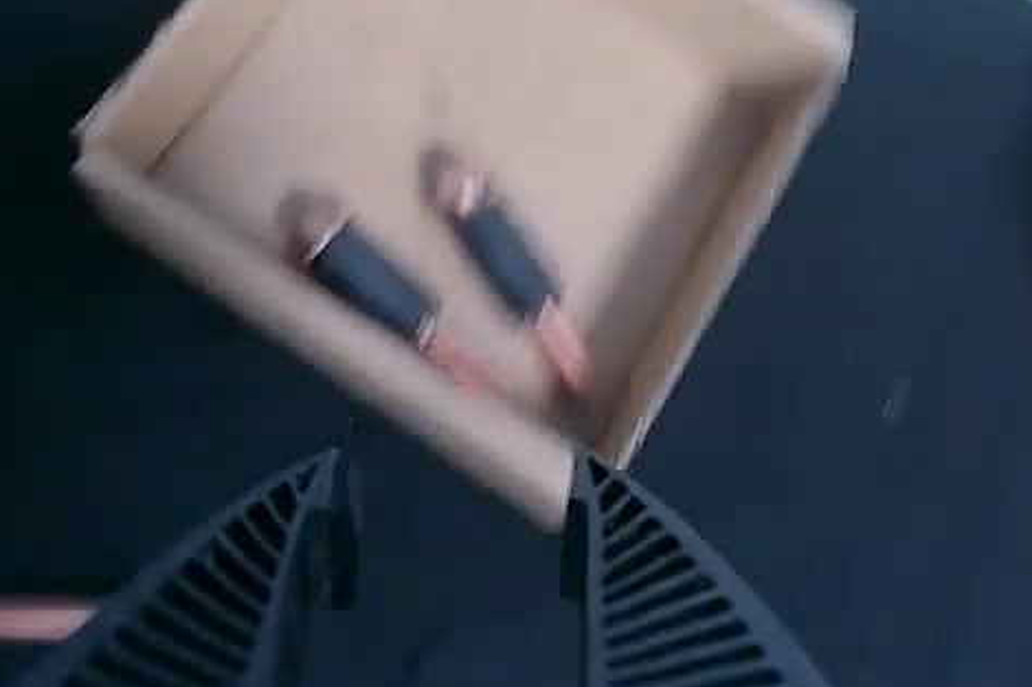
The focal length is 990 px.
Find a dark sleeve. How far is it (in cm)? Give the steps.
Location: (354, 268)
Edges: (328, 246), (421, 330)
Span in the image = sqrt((421 - 328)^2 + (330 - 246)^2) = 125 px
True span: about 3.4 cm
Depth = focal length * true span / span in the image = 990 * 3.4 / 125 = 26.9 cm
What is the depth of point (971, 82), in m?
0.338
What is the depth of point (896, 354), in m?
0.307
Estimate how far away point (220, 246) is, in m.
0.248
